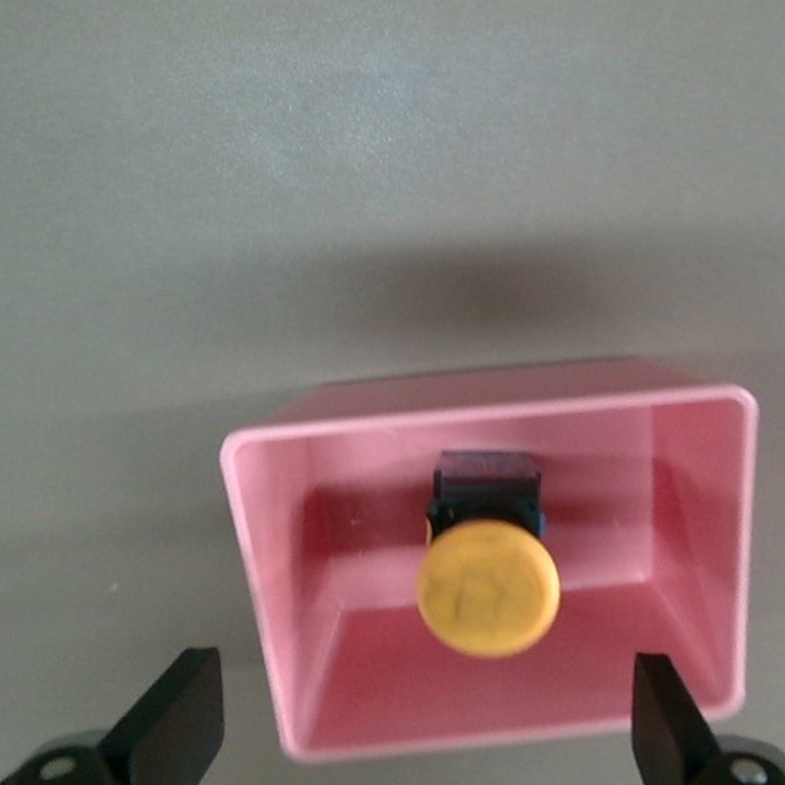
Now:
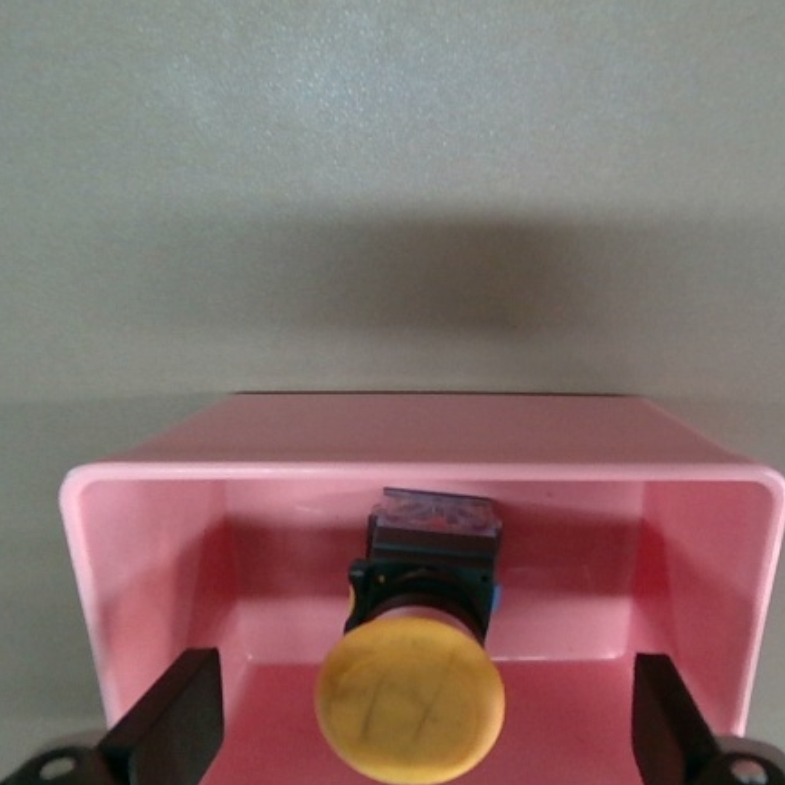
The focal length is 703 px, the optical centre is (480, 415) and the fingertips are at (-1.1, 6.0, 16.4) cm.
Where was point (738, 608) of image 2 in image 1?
[731, 506]
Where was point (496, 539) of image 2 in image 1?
[537, 479]
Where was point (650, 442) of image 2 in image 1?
[648, 383]
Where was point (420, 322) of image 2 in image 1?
[459, 315]
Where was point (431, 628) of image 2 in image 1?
[499, 529]
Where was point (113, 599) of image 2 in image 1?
[258, 540]
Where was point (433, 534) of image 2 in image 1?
[486, 479]
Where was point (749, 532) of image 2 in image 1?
[731, 444]
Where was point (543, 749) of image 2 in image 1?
[591, 653]
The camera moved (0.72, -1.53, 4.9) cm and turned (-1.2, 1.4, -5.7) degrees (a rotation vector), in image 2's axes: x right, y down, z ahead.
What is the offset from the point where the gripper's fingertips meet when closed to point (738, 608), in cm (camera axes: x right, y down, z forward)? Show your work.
In image 1: (731, 506)
Lens distortion: small
With the camera's turn undone = (731, 506) rotated by (1.2, -1.4, 5.7) degrees = (702, 514)
Parallax in y = 514 - 608 = -94 px
Pixels from centre = 514 - 415 = 99 px
Depth = (focal length * move down - pixels from centre * move ahead) / parallax = (703 * (-1.53) - 99 * 4.9) / (-94) = (-1075.59 - 485.1) / (-94) = -1560.69 / (-94) = 16.6 cm
Right of the camera = (x - centre x) * depth / focal length = (738 - 480) * 16.6 / 703 = 6.1 cm
Down from the camera = (y - centre y) * depth / focal length = (608 - 415) * 16.6 / 703 = 4.6 cm
Offset = (right, down, depth) - fingertips = (6.1, 4.6, 16.6) - (-1.1, 6.0, 16.4) = (7.2, -1.4, 0.2) cm
Is that point where the fingertips would close? no
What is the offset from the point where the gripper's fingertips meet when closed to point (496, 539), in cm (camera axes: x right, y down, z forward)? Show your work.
In image 1: (537, 479)
Lens distortion: small
With the camera's turn undone = (537, 479) rotated by (1.2, -1.4, 5.7) degrees = (514, 469)
Parallax in y = 469 - 539 = -70 px
Pixels from centre = 469 - 415 = 54 px
Depth = (focal length * move down - pixels from centre * move ahead) / parallax = (703 * (-1.53) - 54 * 4.9) / (-70) = (-1075.59 - 264.6) / (-70) = -1340.19 / (-70) = 19.1 cm
Right of the camera = (x - centre x) * depth / focal length = (496 - 480) * 19.1 / 703 = 0.4 cm
Down from the camera = (y - centre y) * depth / focal length = (539 - 415) * 19.1 / 703 = 3.4 cm
Offset = (right, down, depth) - fingertips = (0.4, 3.4, 19.1) - (-1.1, 6.0, 16.4) = (1.5, -2.6, 2.7) cm
Is that point where the fingertips would close? no
